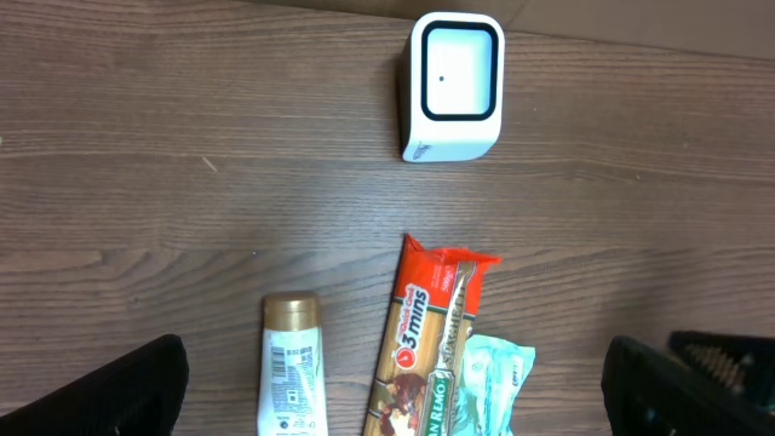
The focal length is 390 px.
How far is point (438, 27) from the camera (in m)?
0.342
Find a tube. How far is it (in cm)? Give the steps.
Location: (292, 391)
Edge pixels: (262, 363), (322, 363)
Span in pixels = 322 − 262 = 60 px
Actual span ≈ 5.1 cm
Distance = focal length × actual span / span in pixels = 390 × 5.1 / 60 = 33.1 cm
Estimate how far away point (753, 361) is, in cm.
26.7
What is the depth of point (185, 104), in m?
0.378
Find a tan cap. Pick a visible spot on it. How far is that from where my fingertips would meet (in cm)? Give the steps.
Where the fingertips would meet: at (385, 359), depth ≈ 9.5 cm
Tan cap: at (292, 308), depth ≈ 33.6 cm
Forward = object depth − fingertip depth = 33.6 − 9.5 = 24.1 cm
Right of the fingertips ≈ -8.2 cm
Down from the fingertips ≈ 4.2 cm
Total distance = √(forward² + right² + down²) = √(24.1² + (-8.2)² + 4.2²) = 25.8 cm
